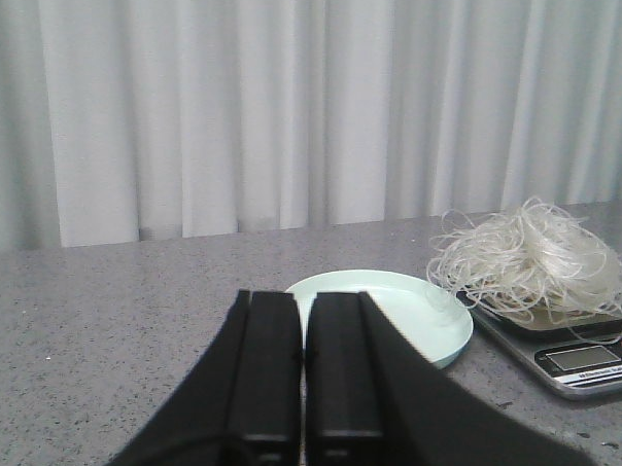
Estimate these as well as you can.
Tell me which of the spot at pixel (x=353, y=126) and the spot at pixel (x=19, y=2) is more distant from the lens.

spot at pixel (x=353, y=126)

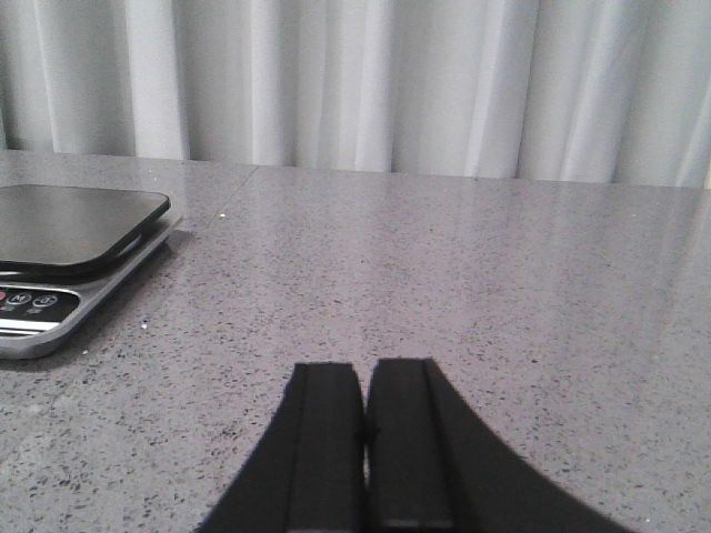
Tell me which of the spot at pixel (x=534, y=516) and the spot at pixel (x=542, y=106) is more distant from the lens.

spot at pixel (x=542, y=106)

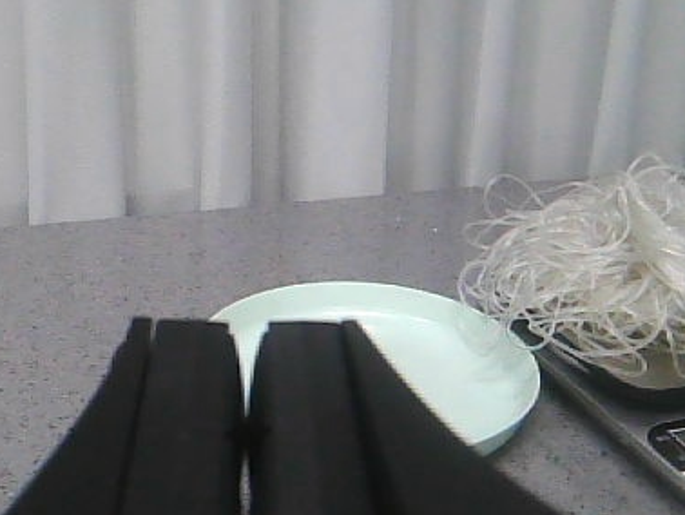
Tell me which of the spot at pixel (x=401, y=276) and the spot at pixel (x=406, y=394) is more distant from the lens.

spot at pixel (x=401, y=276)

